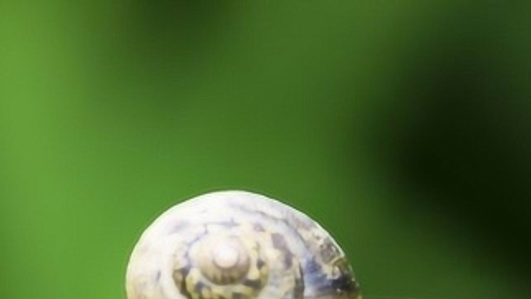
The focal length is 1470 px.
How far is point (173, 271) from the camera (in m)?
0.118
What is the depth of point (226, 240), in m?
0.119
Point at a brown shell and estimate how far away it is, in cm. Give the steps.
Position in the image: (234, 280)
Edge pixels: (127, 294), (347, 262)
Size in pixels = sqrt((347 - 127)^2 + (294 - 262)^2) = 222 px
Real size ≈ 1.8 cm
Distance from the camera = focal length * real size / size in pixels = 1470 * 1.8 / 222 = 11.9 cm
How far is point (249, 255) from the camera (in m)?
0.119
